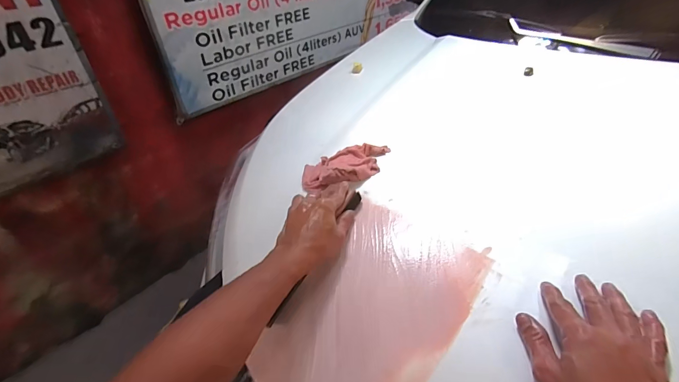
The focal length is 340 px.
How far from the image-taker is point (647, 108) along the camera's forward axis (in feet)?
2.391

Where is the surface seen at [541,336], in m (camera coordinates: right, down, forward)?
(0.198, 0.142, 0.335)

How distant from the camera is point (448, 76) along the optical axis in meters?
0.838

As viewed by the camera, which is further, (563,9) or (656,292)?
(563,9)

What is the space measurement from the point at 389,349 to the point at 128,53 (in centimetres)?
198.8

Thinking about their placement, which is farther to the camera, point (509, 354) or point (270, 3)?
point (270, 3)

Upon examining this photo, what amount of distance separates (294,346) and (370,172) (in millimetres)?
298

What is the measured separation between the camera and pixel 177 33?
178.7cm

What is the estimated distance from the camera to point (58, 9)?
1435mm

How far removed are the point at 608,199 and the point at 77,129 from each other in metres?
1.976

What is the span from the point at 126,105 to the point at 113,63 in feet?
0.691

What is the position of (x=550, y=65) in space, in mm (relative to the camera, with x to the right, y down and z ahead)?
(477, -282, 769)

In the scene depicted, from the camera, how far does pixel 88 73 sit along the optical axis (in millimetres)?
1533

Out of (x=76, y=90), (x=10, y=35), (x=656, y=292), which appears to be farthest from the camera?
(x=76, y=90)

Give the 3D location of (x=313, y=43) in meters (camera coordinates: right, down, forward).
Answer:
(-0.199, -1.127, 2.603)

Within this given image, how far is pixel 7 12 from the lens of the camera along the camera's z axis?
1306 mm

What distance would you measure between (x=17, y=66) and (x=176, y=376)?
1.722 meters

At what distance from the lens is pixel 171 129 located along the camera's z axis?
199.4cm

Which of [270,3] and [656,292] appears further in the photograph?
[270,3]

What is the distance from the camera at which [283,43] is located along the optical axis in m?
2.360

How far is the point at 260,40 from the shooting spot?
7.299ft

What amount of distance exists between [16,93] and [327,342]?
1709 millimetres

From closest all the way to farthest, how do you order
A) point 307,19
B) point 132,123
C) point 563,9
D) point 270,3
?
point 563,9 → point 132,123 → point 270,3 → point 307,19
